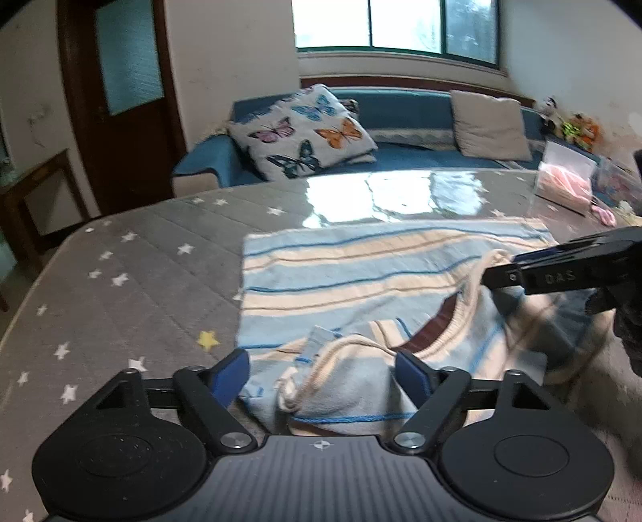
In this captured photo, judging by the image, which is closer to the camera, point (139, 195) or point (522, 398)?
point (522, 398)

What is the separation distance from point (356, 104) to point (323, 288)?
1.630 meters

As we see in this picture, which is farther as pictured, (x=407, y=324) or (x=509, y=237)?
(x=509, y=237)

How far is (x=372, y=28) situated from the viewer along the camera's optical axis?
6.012ft

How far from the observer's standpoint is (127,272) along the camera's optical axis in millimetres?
335

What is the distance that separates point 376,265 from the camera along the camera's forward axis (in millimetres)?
312

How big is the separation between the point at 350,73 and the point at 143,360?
2447 millimetres

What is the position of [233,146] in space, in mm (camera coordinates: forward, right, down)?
(1341, -451, -679)

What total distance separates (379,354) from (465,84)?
279.1cm

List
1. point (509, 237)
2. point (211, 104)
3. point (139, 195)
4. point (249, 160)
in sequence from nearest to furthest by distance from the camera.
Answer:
point (509, 237), point (249, 160), point (211, 104), point (139, 195)

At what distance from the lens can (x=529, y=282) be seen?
0.597 ft

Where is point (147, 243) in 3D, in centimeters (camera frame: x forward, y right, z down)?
(38.3, -25.9, -5.7)

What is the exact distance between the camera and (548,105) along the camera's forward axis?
155.3 centimetres

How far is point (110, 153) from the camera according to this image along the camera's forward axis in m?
1.690

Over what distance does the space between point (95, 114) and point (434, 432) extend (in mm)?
2575

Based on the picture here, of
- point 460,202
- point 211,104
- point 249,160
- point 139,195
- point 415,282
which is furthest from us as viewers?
point 139,195

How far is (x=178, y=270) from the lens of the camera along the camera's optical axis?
0.329m

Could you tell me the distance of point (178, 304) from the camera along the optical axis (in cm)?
28.5

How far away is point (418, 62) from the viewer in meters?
1.920

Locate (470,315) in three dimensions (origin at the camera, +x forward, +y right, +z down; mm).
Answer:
(220, 118, 26)

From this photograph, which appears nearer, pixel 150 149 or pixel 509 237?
pixel 509 237

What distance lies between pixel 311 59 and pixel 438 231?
2.243 m

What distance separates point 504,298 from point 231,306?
0.812 feet
